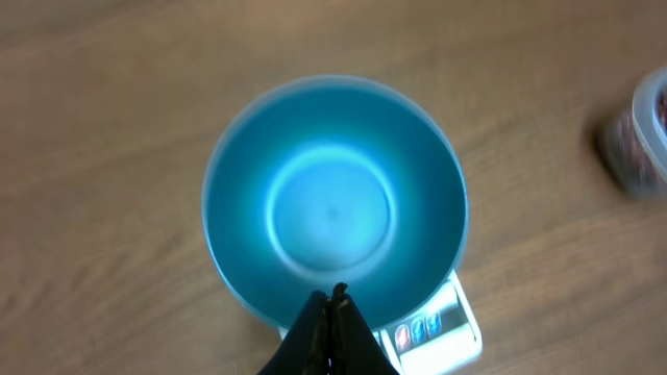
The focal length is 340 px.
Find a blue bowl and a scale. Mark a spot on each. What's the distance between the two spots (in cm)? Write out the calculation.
Blue bowl: at (335, 199), depth ≈ 27.8 cm
Scale: at (429, 344), depth ≈ 27.7 cm
Gap across the image ≈ 14.3 cm
Depth gap = 27.8 − 27.7 = 0.1 cm
Straight-line distance = √(gap across the image² + depth gap²) = √(14.3² + 0.1²) = 14.3 cm
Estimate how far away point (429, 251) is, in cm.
23.5
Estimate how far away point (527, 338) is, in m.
0.299
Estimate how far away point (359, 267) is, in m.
0.272
